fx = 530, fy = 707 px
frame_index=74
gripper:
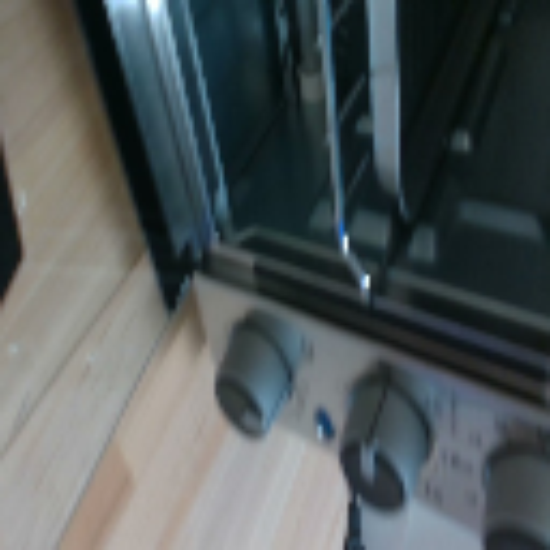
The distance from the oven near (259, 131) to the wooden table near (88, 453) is 14 cm.
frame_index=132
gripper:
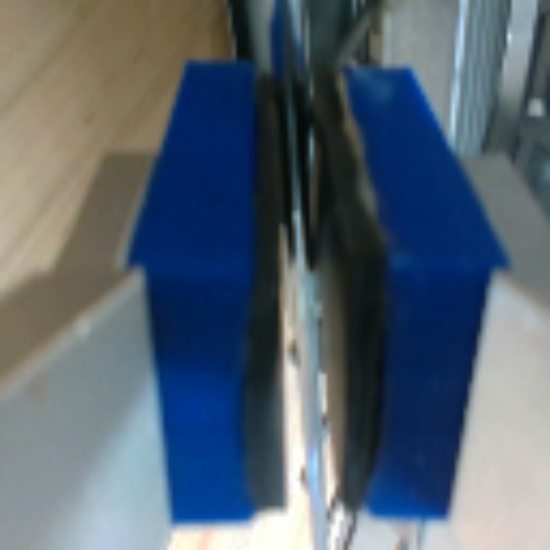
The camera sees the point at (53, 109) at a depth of 15 cm.
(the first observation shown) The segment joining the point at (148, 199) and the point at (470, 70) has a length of 17 cm.
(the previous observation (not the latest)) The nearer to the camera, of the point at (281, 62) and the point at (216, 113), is the point at (216, 113).
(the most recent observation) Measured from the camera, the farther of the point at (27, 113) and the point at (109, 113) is the point at (109, 113).
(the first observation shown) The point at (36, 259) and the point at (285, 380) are 11 cm apart.
